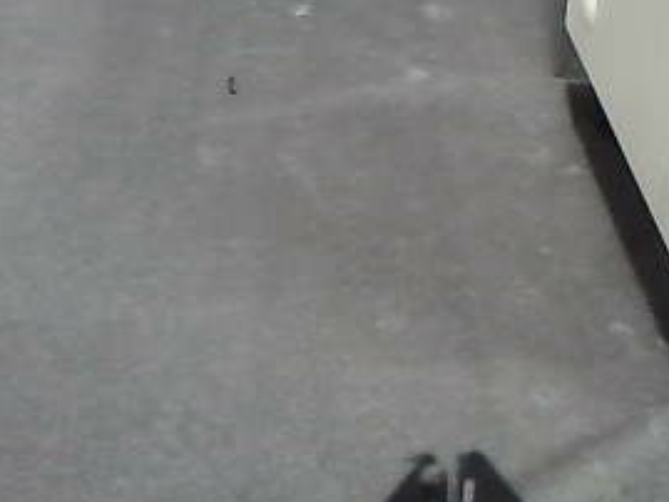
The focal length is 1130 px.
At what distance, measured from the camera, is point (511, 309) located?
0.339 m

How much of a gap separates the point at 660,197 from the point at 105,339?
0.535 feet

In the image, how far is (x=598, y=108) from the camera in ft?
1.468

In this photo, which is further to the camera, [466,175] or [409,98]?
[409,98]

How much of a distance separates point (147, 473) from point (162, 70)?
0.221 m

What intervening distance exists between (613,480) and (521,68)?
0.237 m

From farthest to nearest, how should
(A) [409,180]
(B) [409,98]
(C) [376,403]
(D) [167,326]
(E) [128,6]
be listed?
(E) [128,6] → (B) [409,98] → (A) [409,180] → (D) [167,326] → (C) [376,403]

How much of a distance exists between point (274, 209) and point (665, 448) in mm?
155

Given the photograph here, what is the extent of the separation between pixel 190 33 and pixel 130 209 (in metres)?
0.140

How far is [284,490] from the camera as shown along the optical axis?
27.9cm

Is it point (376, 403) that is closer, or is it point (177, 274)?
point (376, 403)

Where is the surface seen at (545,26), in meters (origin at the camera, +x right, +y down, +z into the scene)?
(0.097, -0.104, 0.512)

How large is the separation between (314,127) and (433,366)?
142mm

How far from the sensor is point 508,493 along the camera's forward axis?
10.7 centimetres

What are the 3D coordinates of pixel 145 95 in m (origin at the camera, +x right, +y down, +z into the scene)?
(-0.073, -0.061, 0.447)

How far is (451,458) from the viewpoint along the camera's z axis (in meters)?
0.287

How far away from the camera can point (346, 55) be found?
0.482m

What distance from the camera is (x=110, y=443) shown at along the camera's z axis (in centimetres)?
29.3

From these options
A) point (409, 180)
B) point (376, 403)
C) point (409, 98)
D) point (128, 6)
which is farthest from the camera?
point (128, 6)

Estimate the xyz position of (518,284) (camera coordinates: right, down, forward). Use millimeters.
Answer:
(57, 11, 348)

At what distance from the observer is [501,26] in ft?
1.677

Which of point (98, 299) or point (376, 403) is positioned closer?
point (376, 403)

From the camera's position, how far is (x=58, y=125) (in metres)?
0.425
